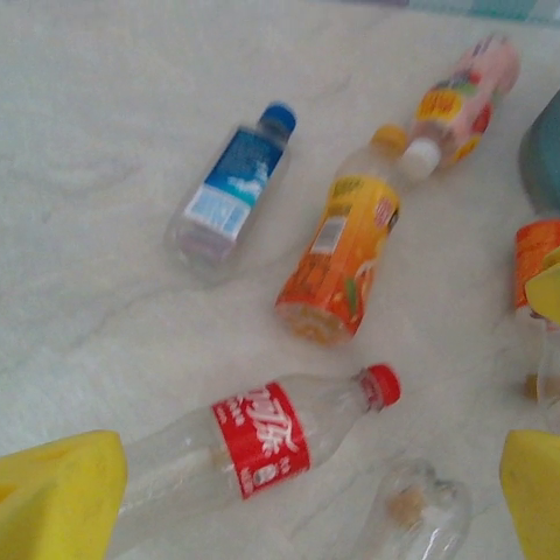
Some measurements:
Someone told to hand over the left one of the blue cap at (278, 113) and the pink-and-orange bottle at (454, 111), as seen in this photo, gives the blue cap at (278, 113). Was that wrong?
no
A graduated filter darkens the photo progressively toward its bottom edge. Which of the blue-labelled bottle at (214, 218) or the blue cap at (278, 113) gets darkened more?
the blue-labelled bottle
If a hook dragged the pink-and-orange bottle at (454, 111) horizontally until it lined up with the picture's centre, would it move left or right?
left
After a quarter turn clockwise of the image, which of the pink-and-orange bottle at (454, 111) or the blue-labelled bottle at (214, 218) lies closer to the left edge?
the blue-labelled bottle
